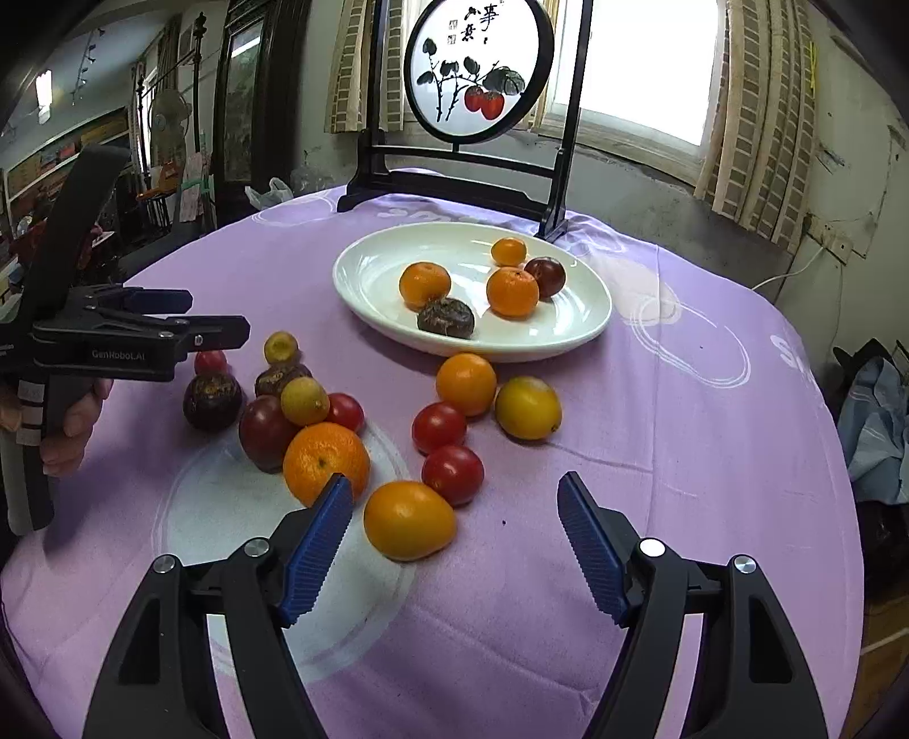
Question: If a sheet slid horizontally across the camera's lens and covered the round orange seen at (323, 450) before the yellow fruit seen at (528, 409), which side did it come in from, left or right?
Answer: left

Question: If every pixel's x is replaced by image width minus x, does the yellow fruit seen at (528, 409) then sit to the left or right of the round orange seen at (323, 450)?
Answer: left

